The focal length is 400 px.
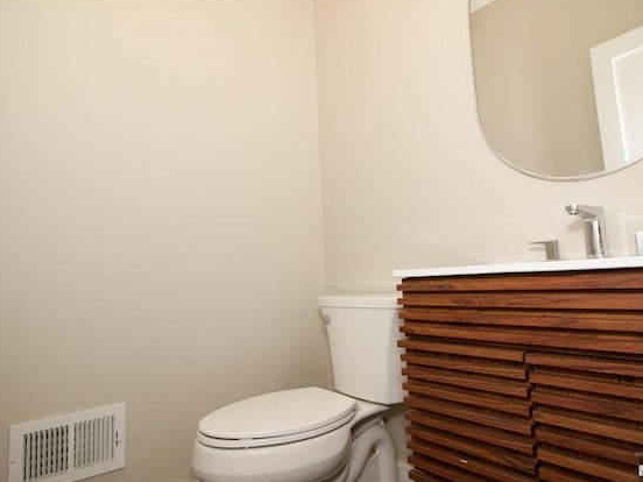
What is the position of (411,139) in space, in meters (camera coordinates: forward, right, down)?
(1.50, 0.34, -0.39)

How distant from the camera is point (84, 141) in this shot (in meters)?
1.31

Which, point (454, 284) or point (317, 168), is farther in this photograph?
point (317, 168)

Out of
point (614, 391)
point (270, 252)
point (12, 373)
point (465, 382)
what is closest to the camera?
point (614, 391)

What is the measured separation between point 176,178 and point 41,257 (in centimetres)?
49

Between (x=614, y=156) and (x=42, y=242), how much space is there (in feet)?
5.28

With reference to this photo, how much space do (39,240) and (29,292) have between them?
15cm

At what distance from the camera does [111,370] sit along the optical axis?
4.23 ft

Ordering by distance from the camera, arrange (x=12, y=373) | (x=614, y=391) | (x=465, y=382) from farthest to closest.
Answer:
(x=12, y=373) > (x=465, y=382) > (x=614, y=391)

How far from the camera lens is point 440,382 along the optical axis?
3.34ft

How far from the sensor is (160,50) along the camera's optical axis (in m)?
1.50

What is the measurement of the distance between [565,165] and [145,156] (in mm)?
1340

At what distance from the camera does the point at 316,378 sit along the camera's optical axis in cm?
177

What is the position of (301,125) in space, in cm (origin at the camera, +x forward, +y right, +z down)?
(189, -9, -55)

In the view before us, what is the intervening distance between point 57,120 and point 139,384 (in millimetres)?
875

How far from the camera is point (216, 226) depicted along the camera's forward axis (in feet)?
5.11

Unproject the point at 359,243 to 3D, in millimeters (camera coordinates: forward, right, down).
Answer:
(1695, 162, 12)

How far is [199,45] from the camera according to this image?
5.25 ft

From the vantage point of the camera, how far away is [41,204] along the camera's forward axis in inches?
48.4

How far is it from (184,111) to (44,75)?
1.40ft

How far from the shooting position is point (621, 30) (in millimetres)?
1023

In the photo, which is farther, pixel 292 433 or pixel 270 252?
pixel 270 252

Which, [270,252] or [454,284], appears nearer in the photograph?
[454,284]
